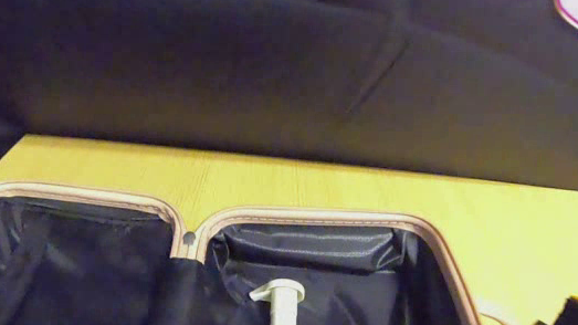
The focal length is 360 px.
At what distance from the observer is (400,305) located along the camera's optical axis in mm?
297

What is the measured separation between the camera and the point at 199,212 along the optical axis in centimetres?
40.3

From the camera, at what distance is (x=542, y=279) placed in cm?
37.6

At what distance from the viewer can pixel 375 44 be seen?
31.6cm

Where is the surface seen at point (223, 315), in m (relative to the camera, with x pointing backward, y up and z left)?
(-0.270, -0.144, 0.054)

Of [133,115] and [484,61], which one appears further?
[133,115]

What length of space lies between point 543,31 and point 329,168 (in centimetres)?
35.3

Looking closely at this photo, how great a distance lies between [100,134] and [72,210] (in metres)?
0.168

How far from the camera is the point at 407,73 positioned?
13.67 inches

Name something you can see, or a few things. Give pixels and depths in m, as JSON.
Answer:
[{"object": "yellow wooden tabletop", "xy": [515, 231], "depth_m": 0.449}]

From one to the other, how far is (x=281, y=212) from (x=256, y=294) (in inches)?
3.39

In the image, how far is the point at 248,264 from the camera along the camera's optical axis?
32.0 centimetres

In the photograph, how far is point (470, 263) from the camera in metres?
0.391

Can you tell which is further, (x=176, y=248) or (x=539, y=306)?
(x=539, y=306)

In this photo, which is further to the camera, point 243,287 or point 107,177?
point 107,177

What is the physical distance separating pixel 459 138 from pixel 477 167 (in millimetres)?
98

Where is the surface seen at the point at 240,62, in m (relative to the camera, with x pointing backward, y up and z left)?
(-0.331, 0.110, 0.046)

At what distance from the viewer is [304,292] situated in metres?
0.302
